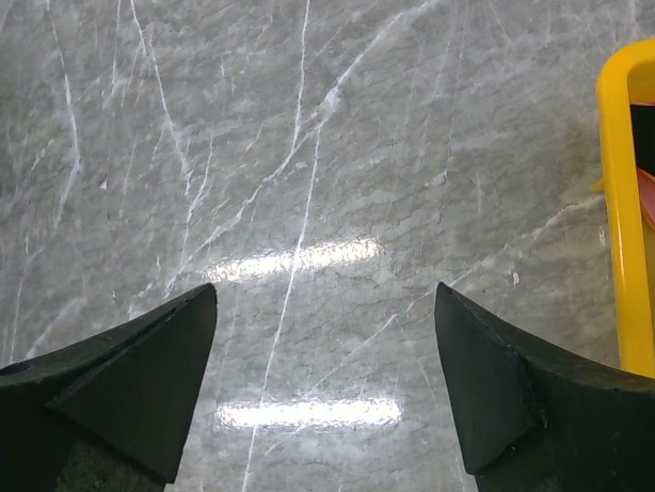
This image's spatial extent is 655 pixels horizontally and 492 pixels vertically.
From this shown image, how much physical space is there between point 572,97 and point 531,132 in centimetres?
3.2

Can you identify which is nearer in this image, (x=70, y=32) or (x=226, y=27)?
(x=226, y=27)

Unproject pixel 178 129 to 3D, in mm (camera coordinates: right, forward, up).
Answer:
(-131, 370, 102)

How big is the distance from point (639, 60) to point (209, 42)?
316 millimetres

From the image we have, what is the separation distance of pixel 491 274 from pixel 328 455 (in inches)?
6.88

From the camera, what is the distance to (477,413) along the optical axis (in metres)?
0.100

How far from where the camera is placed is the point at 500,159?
27.6 centimetres

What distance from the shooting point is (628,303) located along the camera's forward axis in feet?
0.636

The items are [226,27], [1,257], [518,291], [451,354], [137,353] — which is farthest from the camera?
[1,257]

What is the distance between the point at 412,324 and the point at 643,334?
0.440 feet

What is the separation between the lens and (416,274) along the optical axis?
29.1cm

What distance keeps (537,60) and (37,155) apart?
1.522 feet

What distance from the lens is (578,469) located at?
0.061m

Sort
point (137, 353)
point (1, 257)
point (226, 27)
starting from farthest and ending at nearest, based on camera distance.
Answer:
point (1, 257)
point (226, 27)
point (137, 353)

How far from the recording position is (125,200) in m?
0.386

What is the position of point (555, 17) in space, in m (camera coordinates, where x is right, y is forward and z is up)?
(0.150, 0.269, 0.150)

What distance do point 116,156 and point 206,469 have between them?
287 millimetres

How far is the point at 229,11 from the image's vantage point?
0.359 metres

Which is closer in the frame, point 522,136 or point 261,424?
point 522,136

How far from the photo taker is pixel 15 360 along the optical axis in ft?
1.392

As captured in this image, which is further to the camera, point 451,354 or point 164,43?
point 164,43

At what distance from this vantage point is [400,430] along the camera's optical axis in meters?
0.289

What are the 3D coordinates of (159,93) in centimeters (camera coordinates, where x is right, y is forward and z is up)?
(-15.2, 38.0, 13.8)
